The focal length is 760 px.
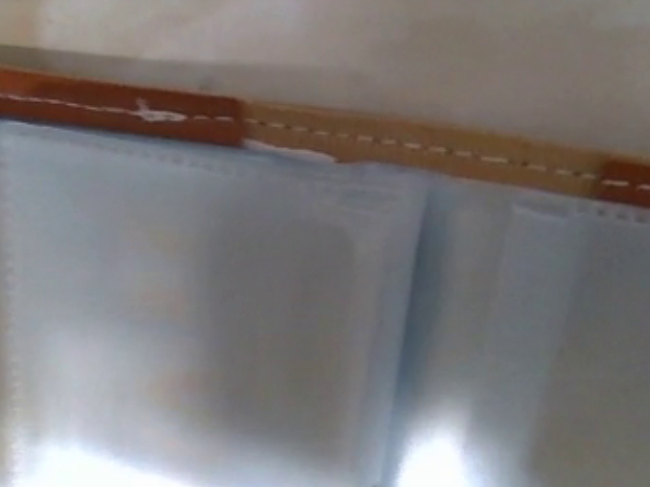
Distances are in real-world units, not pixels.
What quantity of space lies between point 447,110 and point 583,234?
2.3 cm

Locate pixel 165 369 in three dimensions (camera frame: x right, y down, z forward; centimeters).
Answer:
(-2.4, 1.9, 11.3)

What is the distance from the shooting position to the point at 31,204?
0.365 feet

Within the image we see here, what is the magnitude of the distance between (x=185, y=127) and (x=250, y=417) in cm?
4.3

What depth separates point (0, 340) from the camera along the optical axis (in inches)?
4.62

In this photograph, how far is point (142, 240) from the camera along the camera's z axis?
10.9 cm

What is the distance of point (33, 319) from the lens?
4.54 inches

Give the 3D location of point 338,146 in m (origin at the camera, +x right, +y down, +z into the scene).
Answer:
(0.002, -0.012, 0.100)

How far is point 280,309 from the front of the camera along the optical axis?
0.11 m

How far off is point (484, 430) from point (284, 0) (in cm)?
6.4

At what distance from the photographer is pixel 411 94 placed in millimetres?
97

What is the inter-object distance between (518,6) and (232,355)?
60mm

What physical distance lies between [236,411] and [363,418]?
0.02 metres

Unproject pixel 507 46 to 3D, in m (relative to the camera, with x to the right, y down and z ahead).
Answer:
(0.022, -0.023, 0.094)

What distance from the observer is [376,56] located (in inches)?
3.81

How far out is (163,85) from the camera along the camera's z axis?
0.10 m

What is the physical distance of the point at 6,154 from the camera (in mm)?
110
